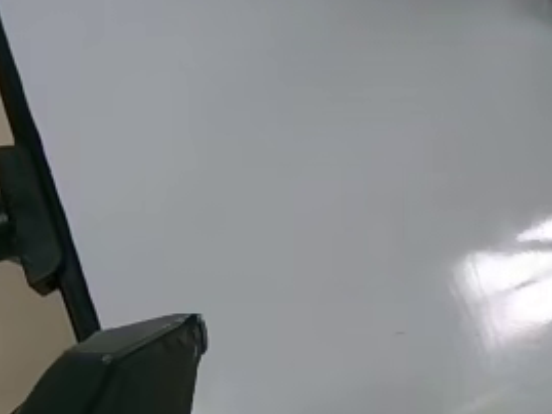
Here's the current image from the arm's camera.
Measured from the camera, the board near column 366, row 191 is 18.1 cm away.
The Euclidean distance from the spot at pixel column 514, row 183 to the board near column 366, row 191 measures 3.4 cm.
The photo places the spot at pixel column 366, row 210 at a depth of 18.0 cm.
The estimated depth of the spot at pixel column 452, row 335 from the camera is 16.8 cm.
The spot at pixel column 454, row 263 lies at roughly 17.4 cm from the camera.
